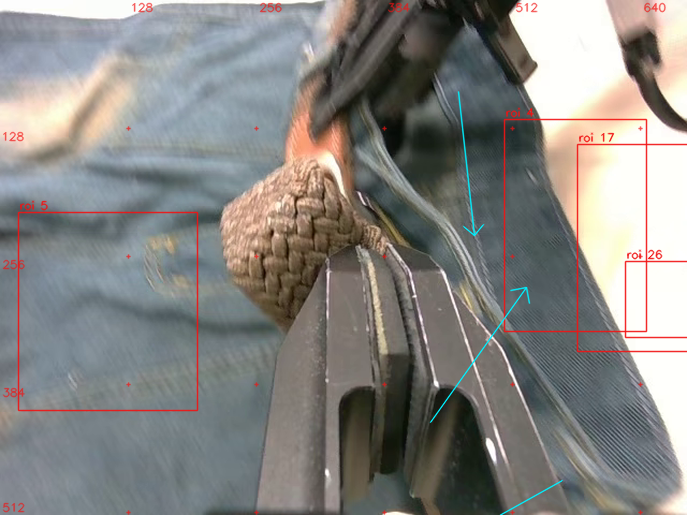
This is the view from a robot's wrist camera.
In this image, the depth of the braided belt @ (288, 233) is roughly 10.0 centimetres.
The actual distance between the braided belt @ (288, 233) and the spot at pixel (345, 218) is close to 1.4 centimetres.
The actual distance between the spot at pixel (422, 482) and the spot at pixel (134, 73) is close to 40.0 centimetres.
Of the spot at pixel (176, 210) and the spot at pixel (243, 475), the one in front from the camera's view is the spot at pixel (243, 475).
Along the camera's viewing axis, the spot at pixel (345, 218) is 10.3 centimetres out.
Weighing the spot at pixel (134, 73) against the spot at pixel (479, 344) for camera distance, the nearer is the spot at pixel (479, 344).
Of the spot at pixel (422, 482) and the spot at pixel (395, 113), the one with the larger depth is the spot at pixel (395, 113).
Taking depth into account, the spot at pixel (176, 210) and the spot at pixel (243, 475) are 15.0 centimetres apart.
